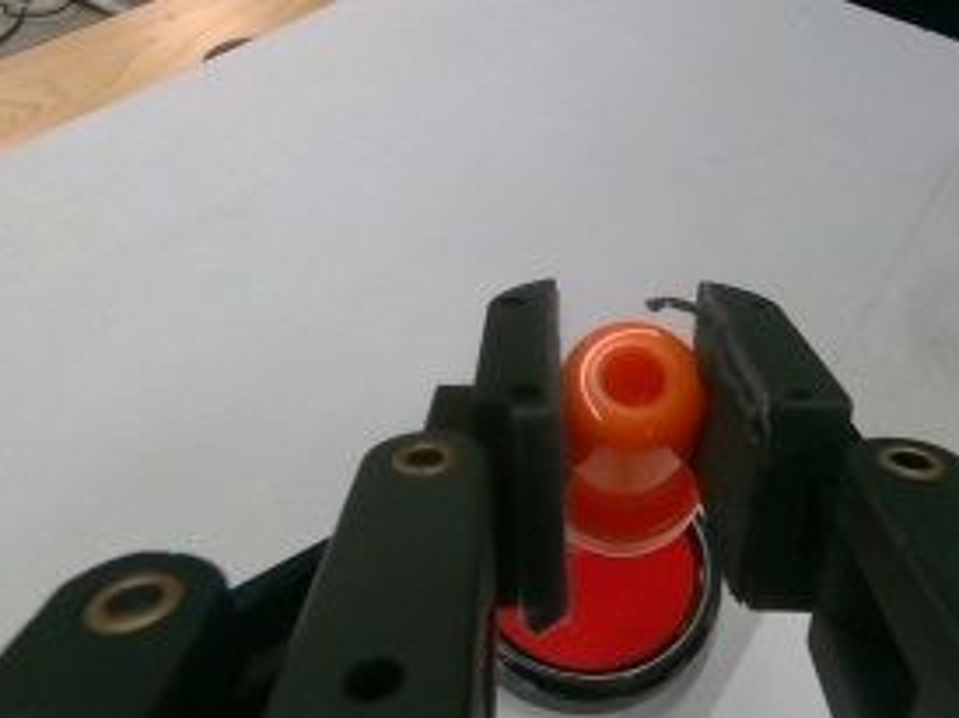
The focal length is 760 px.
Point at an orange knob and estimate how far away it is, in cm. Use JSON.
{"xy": [631, 390], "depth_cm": 10.4}
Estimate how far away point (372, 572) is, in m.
0.060
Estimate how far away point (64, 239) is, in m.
0.254
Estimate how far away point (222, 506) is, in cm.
20.1
